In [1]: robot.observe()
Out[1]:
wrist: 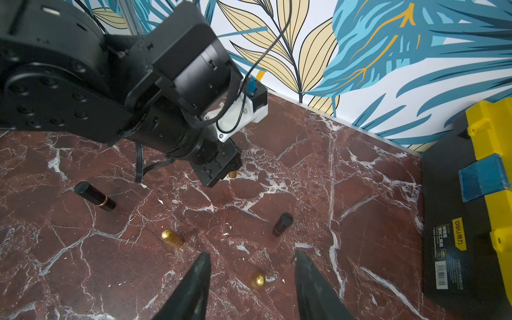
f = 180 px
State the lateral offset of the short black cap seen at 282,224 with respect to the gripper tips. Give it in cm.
5 centimetres right
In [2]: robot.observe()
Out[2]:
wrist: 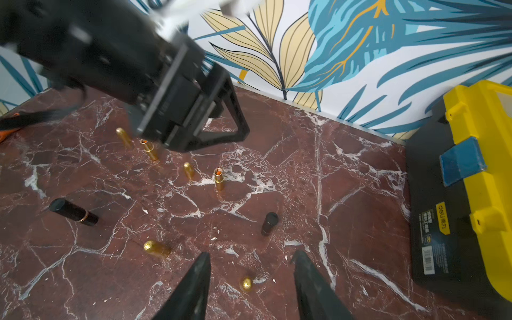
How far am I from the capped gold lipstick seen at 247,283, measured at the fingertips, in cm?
18 centimetres
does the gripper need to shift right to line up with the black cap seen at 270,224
Yes
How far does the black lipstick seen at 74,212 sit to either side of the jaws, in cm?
28 centimetres left
